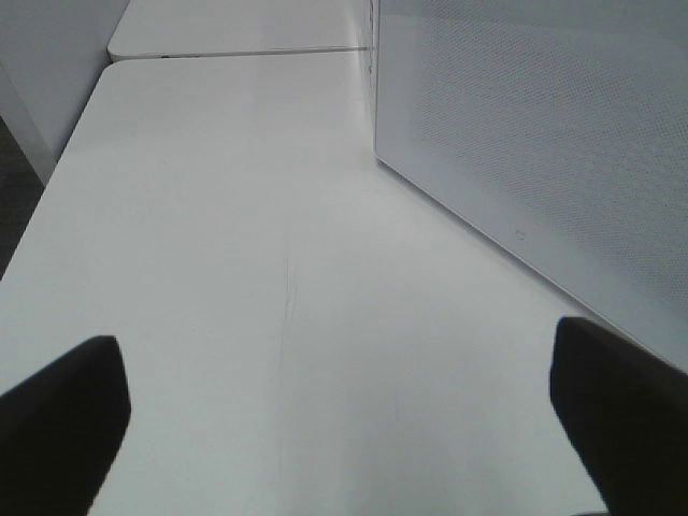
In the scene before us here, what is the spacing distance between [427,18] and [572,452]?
1.060 feet

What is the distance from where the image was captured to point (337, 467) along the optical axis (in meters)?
0.353

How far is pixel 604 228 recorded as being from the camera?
368mm

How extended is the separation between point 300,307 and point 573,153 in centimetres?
23.6

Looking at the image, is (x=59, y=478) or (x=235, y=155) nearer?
(x=59, y=478)

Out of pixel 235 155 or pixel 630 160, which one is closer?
pixel 630 160

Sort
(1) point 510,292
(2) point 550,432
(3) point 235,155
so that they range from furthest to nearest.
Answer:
(3) point 235,155 → (1) point 510,292 → (2) point 550,432

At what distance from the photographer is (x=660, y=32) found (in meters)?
0.279

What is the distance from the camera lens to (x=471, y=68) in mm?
392

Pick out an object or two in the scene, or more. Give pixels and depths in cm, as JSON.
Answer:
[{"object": "table", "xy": [270, 268], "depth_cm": 46.9}]

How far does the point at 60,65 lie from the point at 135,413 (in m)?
0.433

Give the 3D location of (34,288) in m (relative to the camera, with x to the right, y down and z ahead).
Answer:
(-0.268, 0.047, 0.467)

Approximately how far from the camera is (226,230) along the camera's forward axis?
1.649ft

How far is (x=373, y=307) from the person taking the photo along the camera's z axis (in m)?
0.436

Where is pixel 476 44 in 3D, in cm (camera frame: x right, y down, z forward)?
(9.5, -13.5, 37.8)

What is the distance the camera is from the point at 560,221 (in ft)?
1.305

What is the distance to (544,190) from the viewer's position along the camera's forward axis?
0.395 metres

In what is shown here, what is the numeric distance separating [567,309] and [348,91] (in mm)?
364
